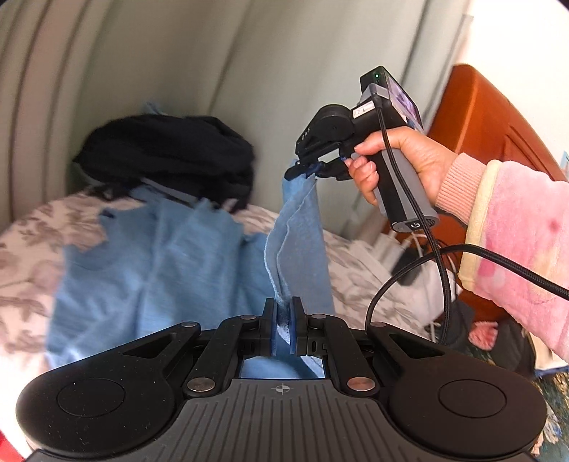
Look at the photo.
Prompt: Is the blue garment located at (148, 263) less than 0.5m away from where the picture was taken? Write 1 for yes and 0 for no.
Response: 1

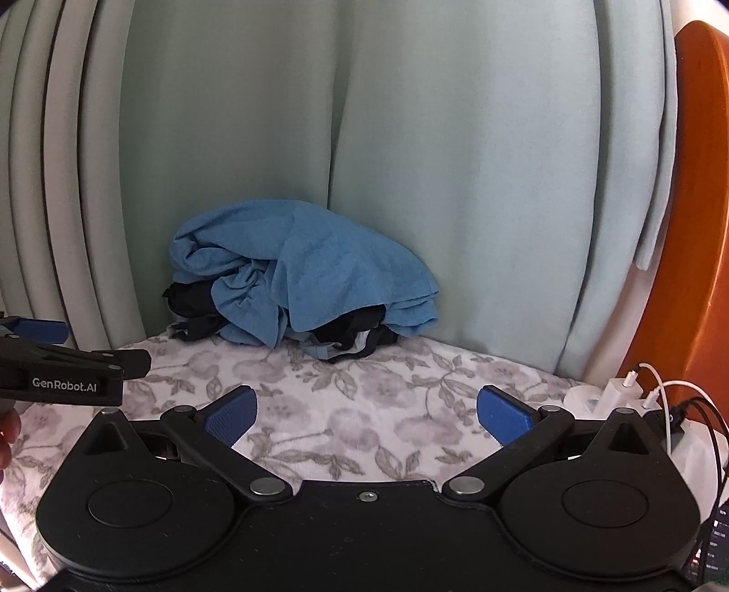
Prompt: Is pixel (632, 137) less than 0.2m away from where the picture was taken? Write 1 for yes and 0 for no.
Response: 0

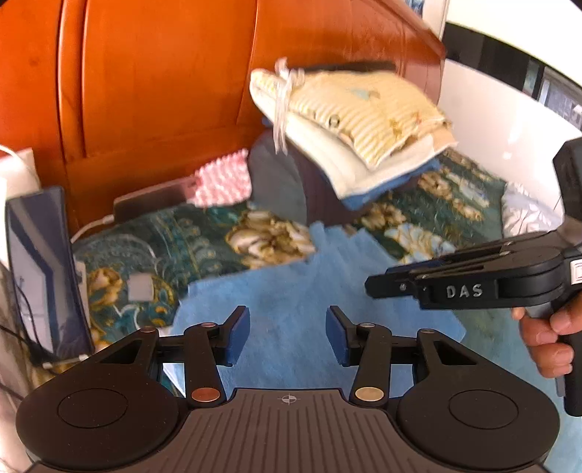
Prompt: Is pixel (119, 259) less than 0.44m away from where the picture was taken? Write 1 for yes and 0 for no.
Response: 1

